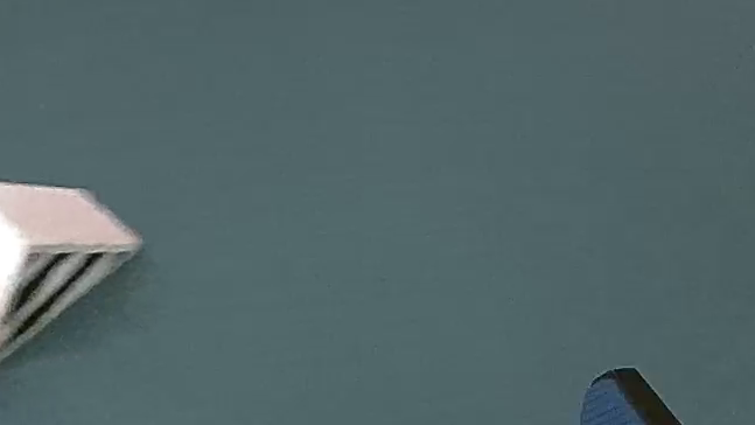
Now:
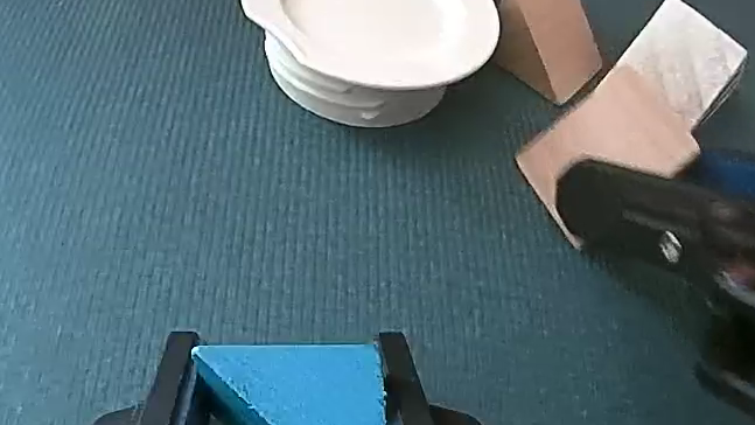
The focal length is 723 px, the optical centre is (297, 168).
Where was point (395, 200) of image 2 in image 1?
out of view
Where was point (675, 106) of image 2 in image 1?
out of view
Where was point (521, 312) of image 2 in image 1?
out of view
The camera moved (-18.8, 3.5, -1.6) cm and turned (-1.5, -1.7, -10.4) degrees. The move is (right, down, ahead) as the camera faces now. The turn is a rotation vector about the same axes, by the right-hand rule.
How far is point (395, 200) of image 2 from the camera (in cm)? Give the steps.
Match in image 1: out of view, so can't triangulate
Depth by eye ~ 16.6 cm
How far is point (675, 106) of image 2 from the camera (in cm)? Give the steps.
Match in image 1: out of view, so can't triangulate
Depth by eye ~ 18.4 cm
